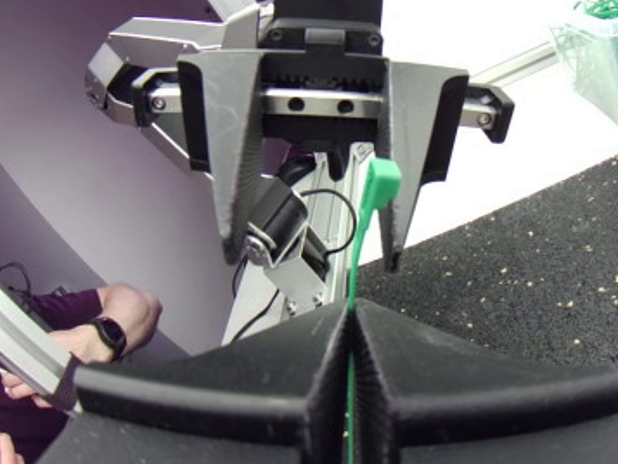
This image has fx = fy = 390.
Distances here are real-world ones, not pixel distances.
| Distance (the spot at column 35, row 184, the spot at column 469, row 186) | 137.1 centimeters |
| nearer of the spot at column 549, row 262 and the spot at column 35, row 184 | the spot at column 549, row 262 |
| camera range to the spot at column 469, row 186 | 50.7 centimeters |
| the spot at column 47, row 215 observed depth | 117.3 centimeters |
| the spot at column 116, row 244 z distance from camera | 142.5 centimeters |
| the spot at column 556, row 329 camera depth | 27.9 centimeters |
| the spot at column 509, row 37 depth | 62.2 centimeters |
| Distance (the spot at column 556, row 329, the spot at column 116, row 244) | 149.9 centimeters |
